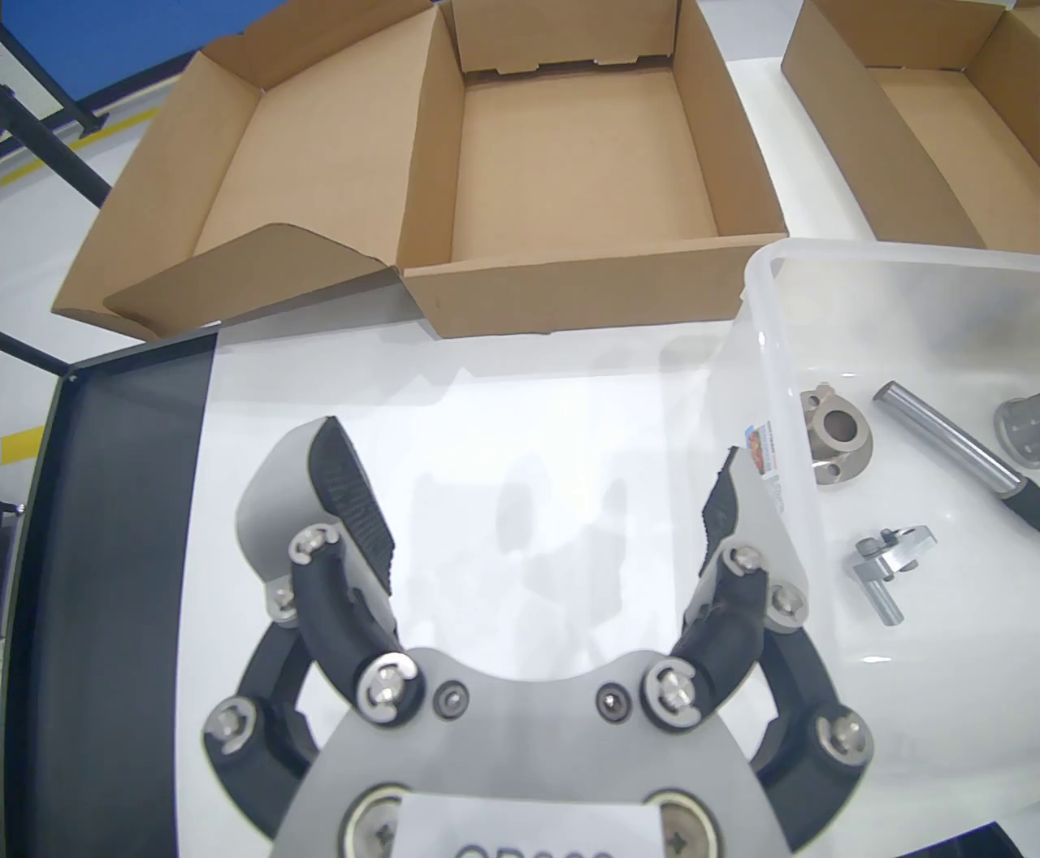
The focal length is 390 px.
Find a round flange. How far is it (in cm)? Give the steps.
Position in the image: (835, 439)
Endpoints: (831, 386), (847, 481)
Apparent size = sqrt((847 - 831)^2 + (481 - 386)^2) = 96 px
Physical size ≈ 5.5 cm
Depth = focal length * physical size / apparent size = 390 * 5.5 / 96 = 22.3 cm
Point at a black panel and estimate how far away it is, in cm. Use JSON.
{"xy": [105, 568], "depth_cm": 27.1}
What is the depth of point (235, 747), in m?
0.063
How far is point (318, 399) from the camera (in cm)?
26.9
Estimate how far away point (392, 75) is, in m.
0.280
